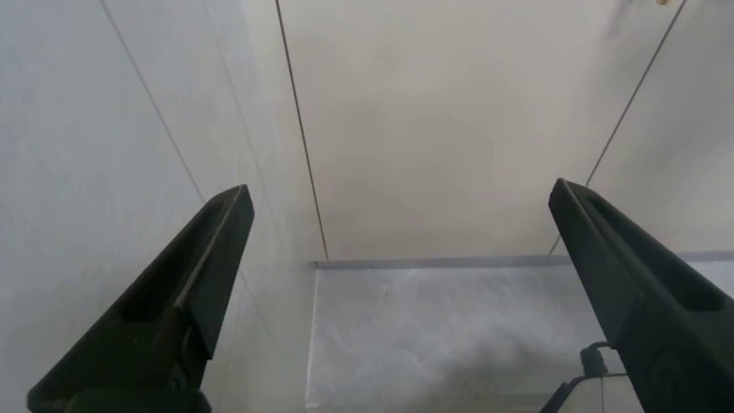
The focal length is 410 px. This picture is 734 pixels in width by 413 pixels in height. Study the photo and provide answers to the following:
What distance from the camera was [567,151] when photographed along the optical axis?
20.39 inches

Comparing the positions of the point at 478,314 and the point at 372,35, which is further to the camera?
the point at 478,314

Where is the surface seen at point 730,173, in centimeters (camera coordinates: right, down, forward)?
(51.9, -4.7, 56.3)

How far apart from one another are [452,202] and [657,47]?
293 millimetres

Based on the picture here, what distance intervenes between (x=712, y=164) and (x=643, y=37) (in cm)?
27.0

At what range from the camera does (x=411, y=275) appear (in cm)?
80.4

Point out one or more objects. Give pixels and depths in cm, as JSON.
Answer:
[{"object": "grey floor", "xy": [475, 340], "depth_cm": 71.8}]

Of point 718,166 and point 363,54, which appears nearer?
point 363,54

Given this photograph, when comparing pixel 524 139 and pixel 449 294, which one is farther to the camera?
pixel 449 294

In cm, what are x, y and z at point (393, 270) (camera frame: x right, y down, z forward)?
(5.5, 12.9, 81.3)

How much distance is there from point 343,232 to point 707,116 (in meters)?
0.494

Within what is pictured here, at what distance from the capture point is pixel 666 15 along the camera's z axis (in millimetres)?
388

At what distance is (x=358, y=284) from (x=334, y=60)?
0.487m

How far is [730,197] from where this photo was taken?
60.4 centimetres

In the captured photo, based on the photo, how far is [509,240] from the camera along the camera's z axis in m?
0.668

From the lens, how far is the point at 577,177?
21.95 inches

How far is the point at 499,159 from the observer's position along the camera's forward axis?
0.522 m

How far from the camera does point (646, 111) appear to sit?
476 mm
